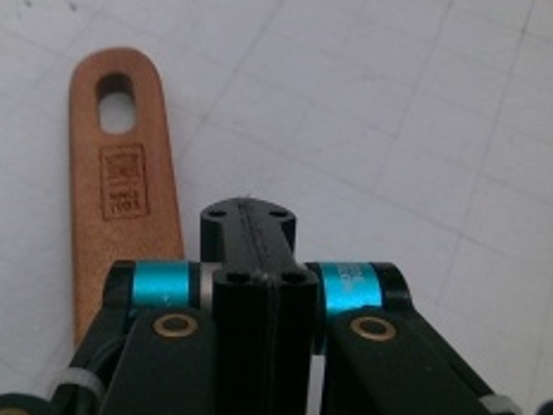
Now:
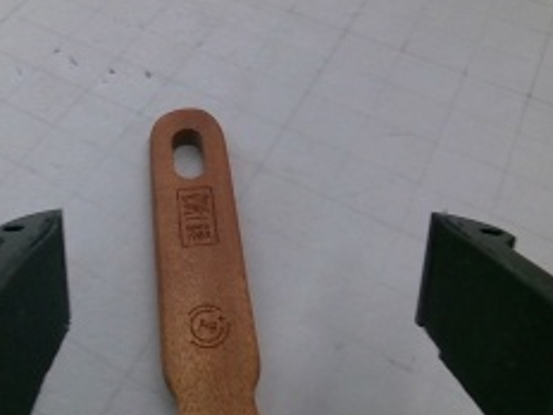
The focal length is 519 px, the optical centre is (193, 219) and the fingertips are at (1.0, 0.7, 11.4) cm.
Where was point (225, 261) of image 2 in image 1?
[156, 237]
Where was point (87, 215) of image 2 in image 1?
out of view
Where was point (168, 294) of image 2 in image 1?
[84, 281]
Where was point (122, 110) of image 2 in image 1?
[39, 51]
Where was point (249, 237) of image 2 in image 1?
[190, 205]
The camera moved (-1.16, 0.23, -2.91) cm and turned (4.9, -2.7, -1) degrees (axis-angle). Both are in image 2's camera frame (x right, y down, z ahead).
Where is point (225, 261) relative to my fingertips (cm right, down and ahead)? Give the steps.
Same point in image 1: (156, 237)
Lens distortion: small
With the camera's turn undone = (156, 237) rotated by (-4.9, 2.7, 1) degrees = (180, 281)
Parallax in x = 180 - 225 = -45 px
Pixels from centre = 180 - 193 = -13 px
Depth = (focal length * move right - pixels from centre * move ahead) / parallax = (519 * (-1.16) - (-13) * (-2.91)) / (-45) = (-602.04 - 37.83) / (-45) = -639.87 / (-45) = 14.2 cm
Right of the camera = (x - centre x) * depth / focal length = (225 - 193) * 14.2 / 519 = 0.9 cm
Down from the camera = (y - centre y) * depth / focal length = (261 - 219) * 14.2 / 519 = 1.1 cm
From the fingertips = (right, down, depth) - fingertips = (0.9, 1.1, 14.2) - (1.0, 0.7, 11.4) = (-0.1, 0.4, 2.8) cm
Would the fingertips close on that exact spot? no
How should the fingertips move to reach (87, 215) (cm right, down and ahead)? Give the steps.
Same point in image 1: out of view, so can't triangulate
Depth by eye ≈ 16.4 cm
Right of the camera = (x - centre x) * depth / focal length = (87 - 193) * 16.4 / 519 = -3.3 cm
Down from the camera = (y - centre y) * depth / focal length = (215 - 219) * 16.4 / 519 = -0.1 cm
From the fingertips = (right, down, depth) - fingertips = (-3.3, -0.1, 16.4) - (1.0, 0.7, 11.4) = (-4.3, -0.8, 5.0) cm
Would the fingertips close on that exact spot? no
